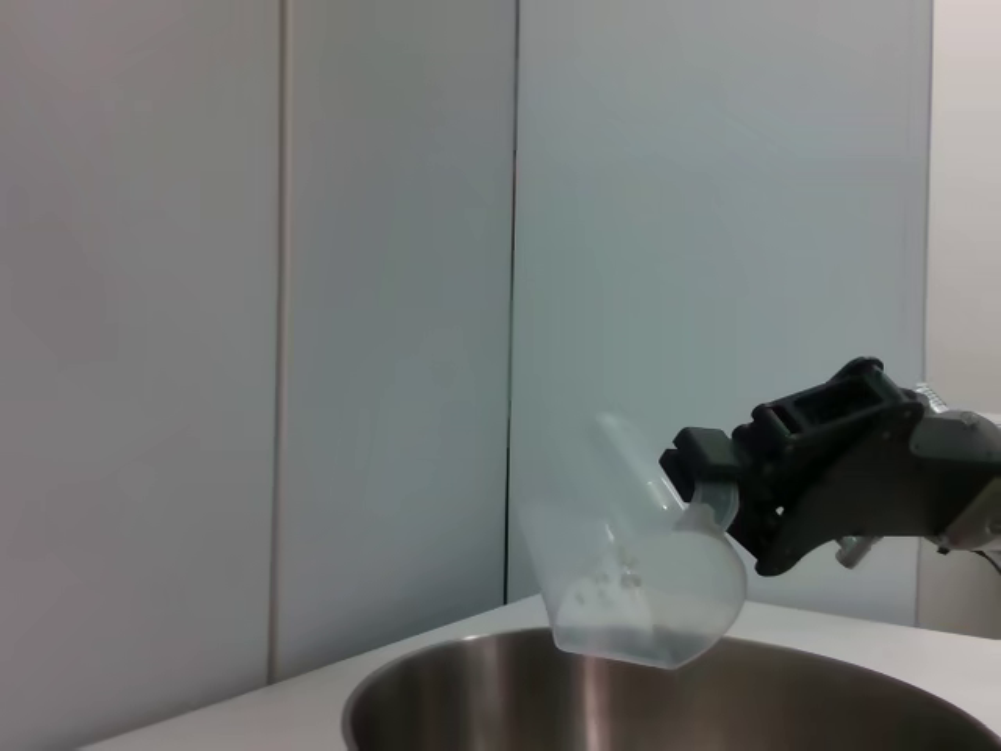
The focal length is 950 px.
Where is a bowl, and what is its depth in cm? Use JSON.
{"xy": [471, 676], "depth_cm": 39.2}
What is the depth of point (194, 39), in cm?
55.8
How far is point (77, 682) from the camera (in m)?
0.512
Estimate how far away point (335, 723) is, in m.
0.552
